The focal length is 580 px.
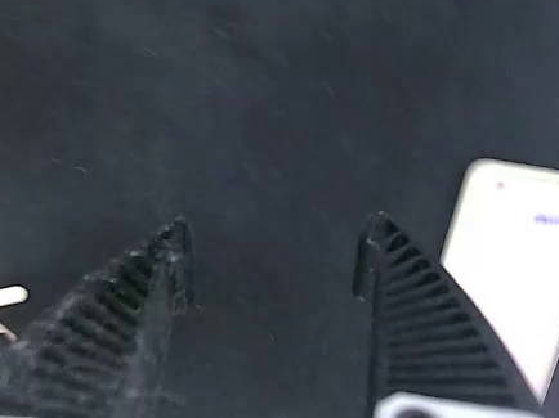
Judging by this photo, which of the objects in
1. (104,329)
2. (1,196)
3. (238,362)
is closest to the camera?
(104,329)

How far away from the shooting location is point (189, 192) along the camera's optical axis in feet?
0.772

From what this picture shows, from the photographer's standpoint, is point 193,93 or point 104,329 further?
point 193,93

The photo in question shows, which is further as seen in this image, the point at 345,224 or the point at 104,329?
the point at 345,224

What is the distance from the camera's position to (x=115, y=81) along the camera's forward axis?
212mm

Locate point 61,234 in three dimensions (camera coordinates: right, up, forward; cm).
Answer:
(-8.5, -1.0, 22.4)

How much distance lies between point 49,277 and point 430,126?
0.565 ft

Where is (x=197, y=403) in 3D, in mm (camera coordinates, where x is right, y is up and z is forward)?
(-37, -87, 268)

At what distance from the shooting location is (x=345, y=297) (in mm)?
274

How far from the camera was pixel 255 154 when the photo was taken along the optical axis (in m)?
0.239

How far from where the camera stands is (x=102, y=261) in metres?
0.233

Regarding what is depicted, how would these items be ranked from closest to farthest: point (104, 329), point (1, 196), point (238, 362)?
point (104, 329)
point (1, 196)
point (238, 362)

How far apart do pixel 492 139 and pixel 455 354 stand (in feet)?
0.651

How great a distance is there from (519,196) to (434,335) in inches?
8.25

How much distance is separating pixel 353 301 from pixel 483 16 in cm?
13.8

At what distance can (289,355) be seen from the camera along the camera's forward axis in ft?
0.902

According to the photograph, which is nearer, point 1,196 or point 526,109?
point 1,196

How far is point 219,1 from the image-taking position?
0.705ft

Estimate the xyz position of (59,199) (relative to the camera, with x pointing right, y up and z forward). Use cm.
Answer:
(-8.4, 0.3, 22.0)

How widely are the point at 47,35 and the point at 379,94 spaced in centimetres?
13.4

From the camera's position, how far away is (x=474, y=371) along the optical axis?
0.091m

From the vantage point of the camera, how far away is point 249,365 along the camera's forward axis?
27.0 cm

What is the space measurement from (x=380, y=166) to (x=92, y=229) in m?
0.125
